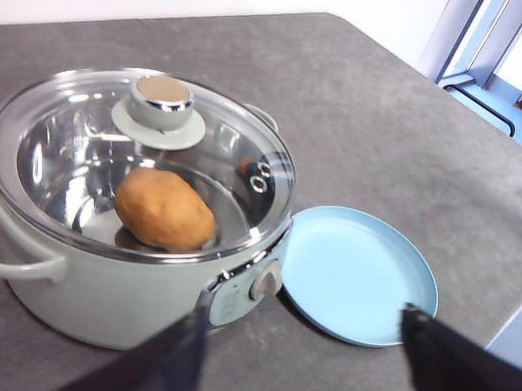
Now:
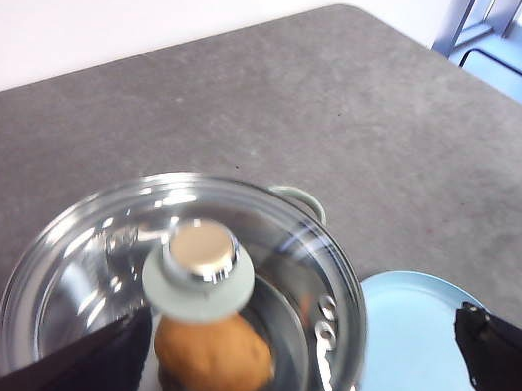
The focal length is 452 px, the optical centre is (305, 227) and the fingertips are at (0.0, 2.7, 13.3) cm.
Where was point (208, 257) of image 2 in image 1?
[168, 98]
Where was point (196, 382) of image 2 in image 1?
[146, 224]
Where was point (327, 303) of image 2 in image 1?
[262, 167]
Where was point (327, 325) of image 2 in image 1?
[260, 179]
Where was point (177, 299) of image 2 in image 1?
[138, 128]
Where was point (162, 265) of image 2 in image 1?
[129, 103]
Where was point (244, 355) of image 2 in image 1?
[190, 209]
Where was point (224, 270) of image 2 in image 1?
[179, 107]
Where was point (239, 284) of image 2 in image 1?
[189, 133]
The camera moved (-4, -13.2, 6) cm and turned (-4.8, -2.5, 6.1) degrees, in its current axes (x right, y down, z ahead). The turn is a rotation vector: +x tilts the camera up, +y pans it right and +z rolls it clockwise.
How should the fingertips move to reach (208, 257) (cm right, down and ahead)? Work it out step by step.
Same point in image 1: (168, 98)
Lens distortion: small
Corrected for the turn = (168, 98) rotated by (4.8, 2.5, -6.1) degrees = (171, 73)
Parallax in y = 73 − 257 = -184 px
Pixels from centre = 73 − 227 = -154 px
Depth = (focal length × move down − pixels from centre × move ahead) / parallax = (452 × (-13.2) − (-154) × 6) / (-184) = (-5966.4 − (-924)) / (-184) = -5042.4 / (-184) = 27.4 cm
Right of the camera = (x − centre x) × depth / focal length = (208 − 305) × 27.4 / 452 = -5.9 cm
Down from the camera = (y − centre y) × depth / focal length = (257 − 227) × 27.4 / 452 = 1.8 cm
From the fingertips = (right, down, depth) − fingertips = (-5.9, 1.8, 27.4) − (0.0, 2.7, 13.3) = (-5.9, -0.9, 14.1) cm
Would the fingertips close on that exact spot? no
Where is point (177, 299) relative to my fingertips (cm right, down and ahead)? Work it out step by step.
Same point in image 1: (138, 128)
Lens distortion: small
Corrected for the turn = (138, 128) rotated by (4.8, 2.5, -6.1) degrees = (145, 107)
Parallax in y = 107 − 299 = -192 px
Pixels from centre = 107 − 227 = -120 px
Depth = (focal length × move down − pixels from centre × move ahead) / parallax = (452 × (-13.2) − (-120) × 6) / (-192) = (-5966.4 − (-720)) / (-192) = -5246.4 / (-192) = 27.3 cm
Right of the camera = (x − centre x) × depth / focal length = (177 − 305) × 27.3 / 452 = -7.7 cm
Down from the camera = (y − centre y) × depth / focal length = (299 − 227) × 27.3 / 452 = 4.3 cm
From the fingertips = (right, down, depth) − fingertips = (-7.7, 4.3, 27.3) − (0.0, 2.7, 13.3) = (-7.7, 1.6, 14.0) cm
Would the fingertips close on that exact spot? no
